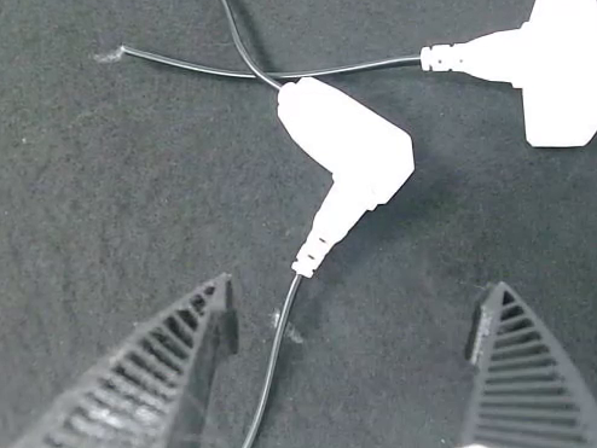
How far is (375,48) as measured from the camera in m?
0.230

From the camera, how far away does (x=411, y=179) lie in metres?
0.212

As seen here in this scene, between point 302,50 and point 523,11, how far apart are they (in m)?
0.089

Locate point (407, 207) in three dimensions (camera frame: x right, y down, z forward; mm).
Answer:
(41, -6, 210)

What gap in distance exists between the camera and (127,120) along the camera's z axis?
242mm

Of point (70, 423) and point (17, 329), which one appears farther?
point (17, 329)

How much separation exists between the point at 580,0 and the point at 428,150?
69 mm

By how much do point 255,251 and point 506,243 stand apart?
0.092m

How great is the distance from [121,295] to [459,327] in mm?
130

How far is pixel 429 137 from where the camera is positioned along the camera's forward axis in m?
0.216

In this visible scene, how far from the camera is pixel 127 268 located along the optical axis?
0.727 ft

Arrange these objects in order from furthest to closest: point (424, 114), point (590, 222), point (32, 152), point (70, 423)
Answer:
point (32, 152), point (424, 114), point (590, 222), point (70, 423)

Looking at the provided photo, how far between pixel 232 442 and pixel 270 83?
0.465ft

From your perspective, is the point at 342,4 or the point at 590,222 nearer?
the point at 590,222

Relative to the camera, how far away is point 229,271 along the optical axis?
0.701 ft

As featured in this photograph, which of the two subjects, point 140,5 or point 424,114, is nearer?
point 424,114

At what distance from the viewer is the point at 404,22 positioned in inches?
9.12

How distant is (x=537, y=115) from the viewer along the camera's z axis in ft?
0.648

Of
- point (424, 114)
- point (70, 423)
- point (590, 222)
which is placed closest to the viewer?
point (70, 423)

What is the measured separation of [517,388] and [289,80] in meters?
0.166

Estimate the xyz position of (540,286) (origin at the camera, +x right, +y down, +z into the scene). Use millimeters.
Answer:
(84, 22, 195)

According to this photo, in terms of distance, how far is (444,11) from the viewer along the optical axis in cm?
22.9

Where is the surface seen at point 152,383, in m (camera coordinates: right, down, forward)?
(-0.026, 0.028, 0.095)
